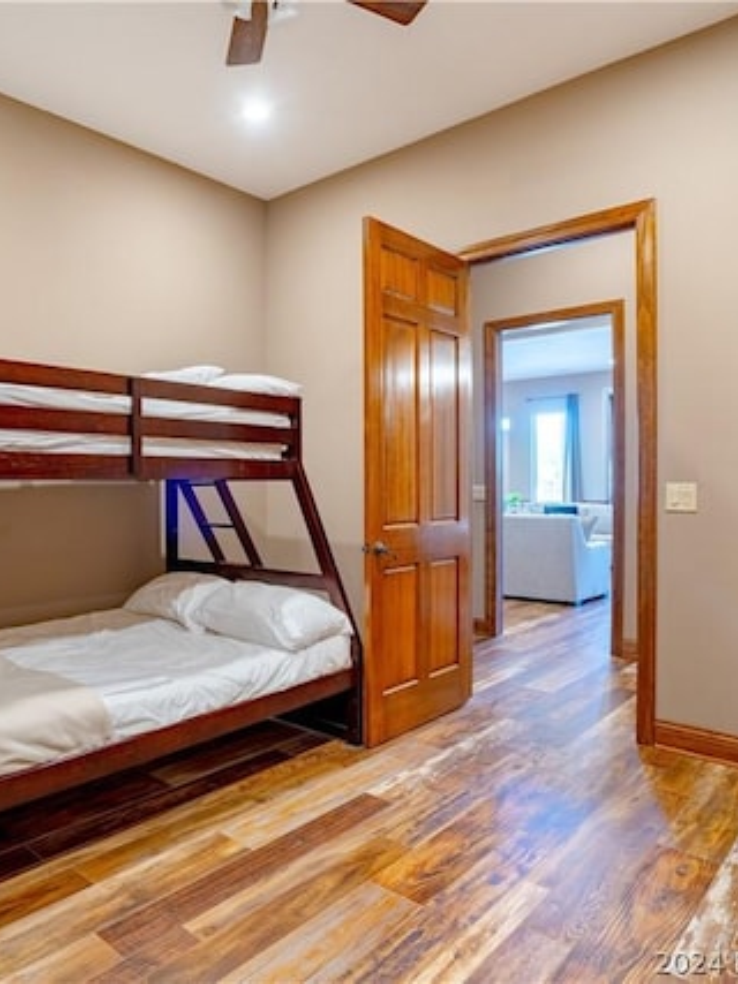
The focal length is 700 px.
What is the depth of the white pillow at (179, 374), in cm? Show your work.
Edge pixels: (143, 374), (224, 374)
Physical size ≈ 34.6 cm
Size in pixels = 224 - 143 = 81 px
Depth = focal length × physical size / size in pixels = 700 × 34.6 / 81 = 299.0 cm
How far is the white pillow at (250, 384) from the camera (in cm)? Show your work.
Edge pixels: (211, 381), (301, 390)
Physical size ≈ 39.3 cm
Size in pixels = √((301 - 211)² + (390 - 381)²) = 90 px
Depth = focal length × physical size / size in pixels = 700 × 39.3 / 90 = 305.7 cm
